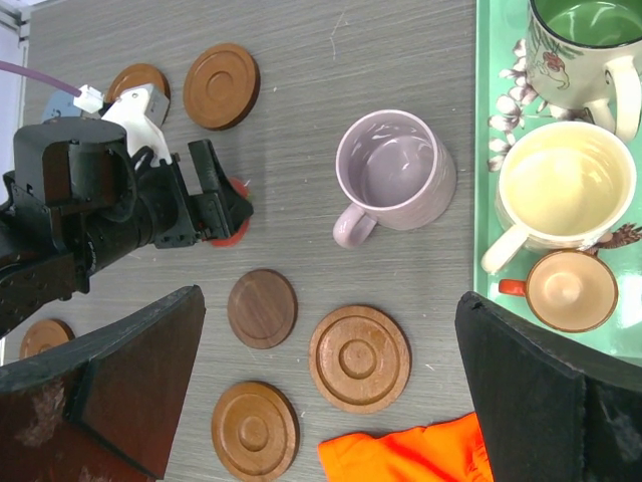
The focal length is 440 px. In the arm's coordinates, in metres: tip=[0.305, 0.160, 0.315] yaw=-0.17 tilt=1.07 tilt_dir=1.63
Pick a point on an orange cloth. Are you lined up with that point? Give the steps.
Orange cloth: at (436, 452)
Where the gripper would land if it went straight down: (447, 306)
Error right in the picture ~ -0.014 m
Error up in the picture ~ -0.136 m
Picture right, in the arm's axes = (cos(yaw), sin(yaw)) = (cos(-0.17), sin(-0.17)) = (0.986, -0.169)
Picture up, in the arm's axes = (-sin(yaw), cos(yaw)) = (0.169, 0.986)
Move = error right * picture right + error up * picture up = -0.014 * (0.986, -0.169) + (-0.136) * (0.169, 0.986) = (-0.037, -0.132) m
Target = tip + move = (0.305, 0.160) + (-0.037, -0.132) = (0.268, 0.028) m
Length of the move = sqrt((-0.037)**2 + (-0.132)**2) = 0.137 m
Lined up (within 0.02 m)? 0.137 >= 0.02, so no
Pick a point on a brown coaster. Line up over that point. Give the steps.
Brown coaster: at (360, 358)
Where the gripper would land if it went straight down: (447, 306)
Error right in the picture ~ -0.089 m
Error up in the picture ~ -0.053 m
Picture right, in the arm's axes = (cos(yaw), sin(yaw)) = (cos(-0.17), sin(-0.17)) = (0.986, -0.169)
Picture up, in the arm's axes = (-sin(yaw), cos(yaw)) = (0.169, 0.986)
Move = error right * picture right + error up * picture up = -0.089 * (0.986, -0.169) + (-0.053) * (0.169, 0.986) = (-0.097, -0.037) m
Target = tip + move = (0.305, 0.160) + (-0.097, -0.037) = (0.208, 0.123) m
Length of the move = sqrt((-0.097)**2 + (-0.037)**2) = 0.104 m
Lined up before moving (within 0.02 m)? 0.104 >= 0.02, so no
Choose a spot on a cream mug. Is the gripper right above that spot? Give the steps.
Cream mug: at (567, 181)
Where the gripper would land if it went straight down: (447, 306)
Error right in the picture ~ 0.112 m
Error up in the picture ~ 0.112 m
Picture right, in the arm's axes = (cos(yaw), sin(yaw)) = (cos(-0.17), sin(-0.17)) = (0.986, -0.169)
Picture up, in the arm's axes = (-sin(yaw), cos(yaw)) = (0.169, 0.986)
Move = error right * picture right + error up * picture up = 0.112 * (0.986, -0.169) + 0.112 * (0.169, 0.986) = (0.129, 0.092) m
Target = tip + move = (0.305, 0.160) + (0.129, 0.092) = (0.434, 0.252) m
Length of the move = sqrt(0.129**2 + 0.092**2) = 0.158 m
Lined up (within 0.02 m)? 0.158 >= 0.02, so no
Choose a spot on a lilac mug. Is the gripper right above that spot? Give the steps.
Lilac mug: at (395, 170)
Where the gripper would land if it went straight down: (447, 306)
Error right in the picture ~ -0.047 m
Error up in the picture ~ 0.142 m
Picture right, in the arm's axes = (cos(yaw), sin(yaw)) = (cos(-0.17), sin(-0.17)) = (0.986, -0.169)
Picture up, in the arm's axes = (-sin(yaw), cos(yaw)) = (0.169, 0.986)
Move = error right * picture right + error up * picture up = -0.047 * (0.986, -0.169) + 0.142 * (0.169, 0.986) = (-0.022, 0.148) m
Target = tip + move = (0.305, 0.160) + (-0.022, 0.148) = (0.283, 0.308) m
Length of the move = sqrt((-0.022)**2 + 0.148**2) = 0.150 m
Lined up (within 0.02 m)? 0.150 >= 0.02, so no
